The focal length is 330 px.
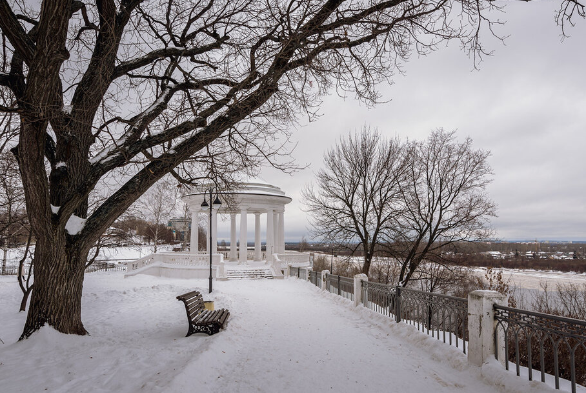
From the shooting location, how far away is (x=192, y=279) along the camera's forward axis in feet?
67.3

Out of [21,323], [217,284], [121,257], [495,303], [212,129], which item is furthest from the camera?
[121,257]

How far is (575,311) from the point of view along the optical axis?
50.3 feet

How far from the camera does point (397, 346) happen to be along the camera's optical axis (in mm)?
6532

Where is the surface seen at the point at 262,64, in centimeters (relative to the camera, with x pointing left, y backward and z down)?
(47, -524, -214)

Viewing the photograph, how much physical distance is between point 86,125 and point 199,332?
183 inches

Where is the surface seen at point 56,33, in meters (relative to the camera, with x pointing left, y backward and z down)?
(3.43, -4.78, -2.37)

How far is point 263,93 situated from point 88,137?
151 inches

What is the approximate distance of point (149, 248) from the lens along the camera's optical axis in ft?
166

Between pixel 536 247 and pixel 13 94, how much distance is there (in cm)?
5096

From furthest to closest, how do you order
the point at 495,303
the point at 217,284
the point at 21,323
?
the point at 217,284
the point at 21,323
the point at 495,303

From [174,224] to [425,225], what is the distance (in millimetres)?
34038

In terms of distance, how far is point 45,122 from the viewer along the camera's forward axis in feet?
17.0

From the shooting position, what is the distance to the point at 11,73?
5.30m

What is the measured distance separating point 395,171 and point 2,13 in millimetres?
17799

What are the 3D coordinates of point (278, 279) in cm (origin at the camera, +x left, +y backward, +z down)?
(82, -2042, 512)

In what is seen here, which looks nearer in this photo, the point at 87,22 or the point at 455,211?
the point at 87,22

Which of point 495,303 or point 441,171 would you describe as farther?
point 441,171

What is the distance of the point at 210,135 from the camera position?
6122 mm

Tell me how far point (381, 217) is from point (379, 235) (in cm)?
107

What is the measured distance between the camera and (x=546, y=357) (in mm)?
10653

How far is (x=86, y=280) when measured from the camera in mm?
19482

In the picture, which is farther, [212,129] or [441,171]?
[441,171]
